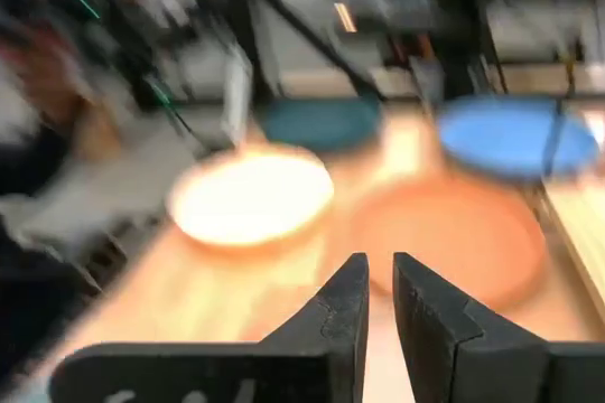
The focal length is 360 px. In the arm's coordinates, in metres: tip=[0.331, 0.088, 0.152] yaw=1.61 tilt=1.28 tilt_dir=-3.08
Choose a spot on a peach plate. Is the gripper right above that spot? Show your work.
Peach plate: pixel (448, 242)
Where the gripper would land: below the image
Error right in the image ≈ 0.075 m
Error up in the image ≈ 0.186 m
Image right, in the arm's axes = (cos(yaw), sin(yaw)) = (cos(1.61), sin(1.61)) = (-0.039, 0.999)
Image up, in the arm's axes = (-sin(yaw), cos(yaw)) = (-0.999, -0.039)
Move = error right · image right + error up · image up = 0.075 · (-0.039, 0.999) + 0.186 · (-0.999, -0.039) = (-0.189, 0.068) m
New position = tip + move = (0.331, 0.088) + (-0.189, 0.068) = (0.142, 0.156) m
Distance to move = √((-0.189)² + 0.068²) = 0.201 m
Lined up (within 0.02 m)? 0.201 ≥ 0.02, so no
